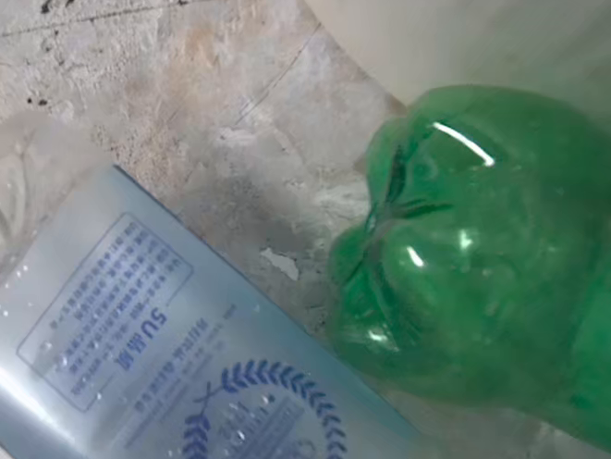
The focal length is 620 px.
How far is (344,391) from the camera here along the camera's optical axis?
0.390ft

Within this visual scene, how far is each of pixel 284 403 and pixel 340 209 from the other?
0.245 ft

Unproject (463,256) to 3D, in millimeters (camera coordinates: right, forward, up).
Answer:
(27, 125, -5)

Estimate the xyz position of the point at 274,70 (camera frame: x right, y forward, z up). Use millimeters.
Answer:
(-10, 182, 40)

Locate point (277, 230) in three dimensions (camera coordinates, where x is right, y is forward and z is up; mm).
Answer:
(-9, 175, -1)

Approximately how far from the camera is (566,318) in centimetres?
12.3

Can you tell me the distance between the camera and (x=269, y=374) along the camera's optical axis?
4.50 inches

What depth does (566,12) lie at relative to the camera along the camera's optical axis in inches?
4.95

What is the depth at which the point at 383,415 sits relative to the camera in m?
0.12

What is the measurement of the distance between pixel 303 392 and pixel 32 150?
0.334ft

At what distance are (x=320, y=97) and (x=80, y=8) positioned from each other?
0.07 metres

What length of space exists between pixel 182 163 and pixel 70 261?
69 mm

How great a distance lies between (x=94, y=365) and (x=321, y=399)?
0.136 feet

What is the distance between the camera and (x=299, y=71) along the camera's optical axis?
0.603 ft

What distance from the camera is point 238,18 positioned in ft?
0.60

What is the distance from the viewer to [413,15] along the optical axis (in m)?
0.15

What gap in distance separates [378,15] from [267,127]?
0.04 metres

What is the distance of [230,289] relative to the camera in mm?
117

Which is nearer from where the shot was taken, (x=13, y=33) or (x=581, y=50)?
(x=581, y=50)
